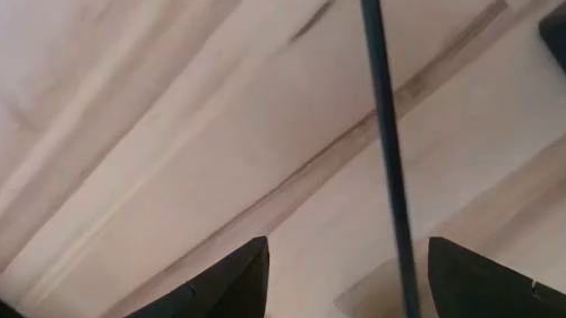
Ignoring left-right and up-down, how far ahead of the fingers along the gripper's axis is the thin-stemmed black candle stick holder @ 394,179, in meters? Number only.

0.038

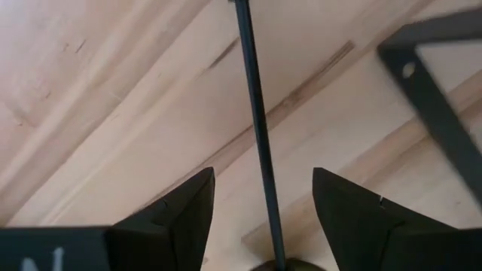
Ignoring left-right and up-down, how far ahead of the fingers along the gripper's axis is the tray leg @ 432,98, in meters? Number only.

0.024

